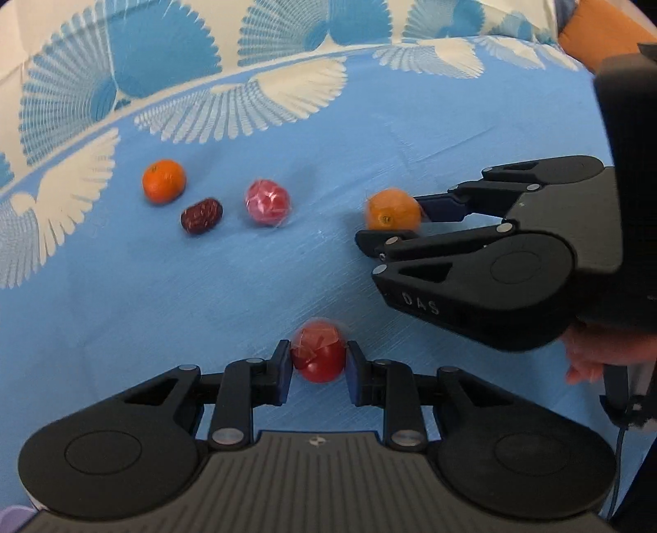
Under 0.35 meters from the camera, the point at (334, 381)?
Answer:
yes
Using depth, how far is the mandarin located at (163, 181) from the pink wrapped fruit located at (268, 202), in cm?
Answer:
9.7 centimeters
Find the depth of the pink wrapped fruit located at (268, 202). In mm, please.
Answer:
199 millimeters
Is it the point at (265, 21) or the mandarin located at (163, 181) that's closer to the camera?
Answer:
the mandarin located at (163, 181)
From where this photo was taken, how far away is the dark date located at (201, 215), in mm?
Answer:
204 millimeters
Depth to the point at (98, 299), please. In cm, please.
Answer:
18.8 centimeters
